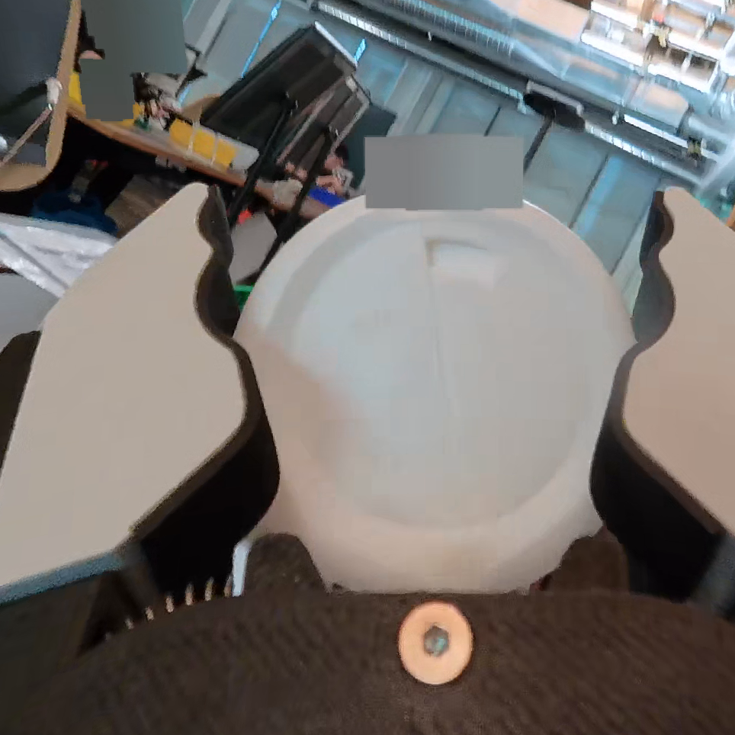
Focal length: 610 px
1. Tell me the depth offset from pixel (x=316, y=395) to pixel (x=690, y=23). Answer in a sentence.
From the camera, pixel (x=690, y=23) is more distant than pixel (x=316, y=395) by 157.9 in.
2. Pixel (x=310, y=264) or pixel (x=191, y=431), which one's closer? Answer in a sentence.
Of pixel (x=310, y=264) and pixel (x=191, y=431), the one nearer the lens is pixel (x=191, y=431).
3. how far is it pixel (x=317, y=367) to pixel (x=665, y=242)
Answer in a sentence.
Taking depth into account, pixel (x=317, y=367) and pixel (x=665, y=242) are 2.5 in apart.
4. What's the range from the camera to pixel (x=665, y=242)? Answer in a sentence.
Pixel (x=665, y=242) has a depth from the camera of 3.8 in.
5. What is the distance between the camera and pixel (x=317, y=367)? Answer in a sentence.
From the viewpoint of this photo, pixel (x=317, y=367) is 4.5 in away.
6. Let me know the depth of pixel (x=104, y=308). Answer in a sentence.
The range from the camera to pixel (x=104, y=308) is 3.8 in.
